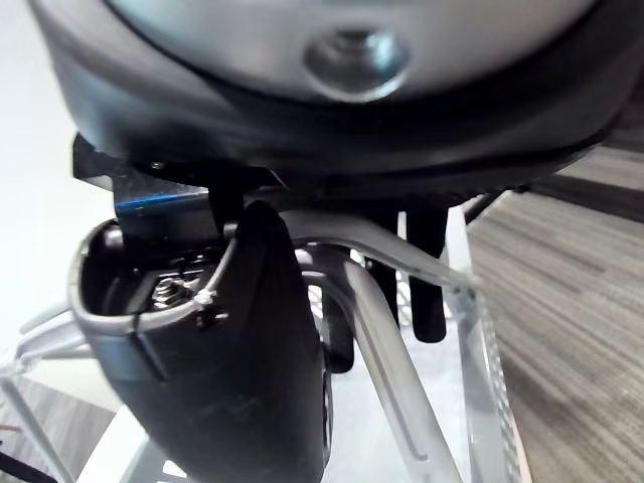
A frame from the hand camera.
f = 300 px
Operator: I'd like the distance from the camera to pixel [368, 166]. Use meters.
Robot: roughly 0.064 m
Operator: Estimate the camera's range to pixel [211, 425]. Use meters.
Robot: roughly 0.059 m
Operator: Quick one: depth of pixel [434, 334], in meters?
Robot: roughly 0.140 m
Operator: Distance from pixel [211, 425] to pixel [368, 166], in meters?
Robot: roughly 0.061 m
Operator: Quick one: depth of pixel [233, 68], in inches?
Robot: roughly 2.0 in
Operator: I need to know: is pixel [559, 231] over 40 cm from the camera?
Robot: yes
